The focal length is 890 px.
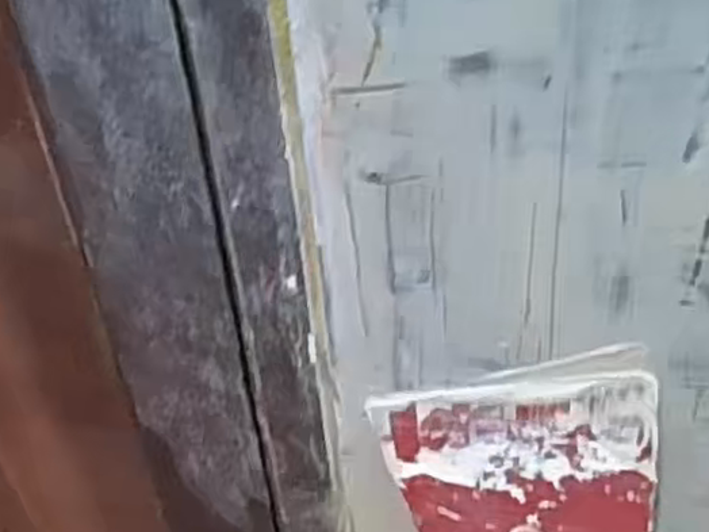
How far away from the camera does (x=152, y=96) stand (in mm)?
347

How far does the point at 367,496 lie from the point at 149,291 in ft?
0.517

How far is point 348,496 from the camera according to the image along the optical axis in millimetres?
470

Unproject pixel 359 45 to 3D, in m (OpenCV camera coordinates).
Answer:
(0.002, -0.077, 0.308)

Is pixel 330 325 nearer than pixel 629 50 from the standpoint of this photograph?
No

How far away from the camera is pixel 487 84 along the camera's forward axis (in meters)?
0.310

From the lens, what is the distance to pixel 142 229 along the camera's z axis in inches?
15.36

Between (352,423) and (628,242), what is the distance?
16.2 centimetres

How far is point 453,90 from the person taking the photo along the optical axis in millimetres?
313

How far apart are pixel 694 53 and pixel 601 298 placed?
107 mm

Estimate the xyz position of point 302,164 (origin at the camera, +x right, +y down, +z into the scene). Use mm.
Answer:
(-20, -40, 345)

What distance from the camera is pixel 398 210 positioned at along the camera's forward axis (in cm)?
34.9

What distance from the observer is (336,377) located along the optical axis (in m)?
0.415

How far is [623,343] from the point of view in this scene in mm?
370

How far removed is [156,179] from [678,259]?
21.1 centimetres

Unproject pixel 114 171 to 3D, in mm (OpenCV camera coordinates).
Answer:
(-102, -40, 373)

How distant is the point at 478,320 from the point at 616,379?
0.209ft

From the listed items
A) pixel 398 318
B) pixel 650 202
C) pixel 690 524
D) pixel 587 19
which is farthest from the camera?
pixel 690 524

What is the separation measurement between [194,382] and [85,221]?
10.4 centimetres

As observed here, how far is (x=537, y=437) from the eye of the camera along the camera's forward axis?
401mm

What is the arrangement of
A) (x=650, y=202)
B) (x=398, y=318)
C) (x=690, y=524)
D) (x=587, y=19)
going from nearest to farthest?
(x=587, y=19)
(x=650, y=202)
(x=398, y=318)
(x=690, y=524)

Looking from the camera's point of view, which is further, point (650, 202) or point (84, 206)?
point (84, 206)

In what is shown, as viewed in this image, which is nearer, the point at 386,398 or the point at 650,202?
the point at 650,202
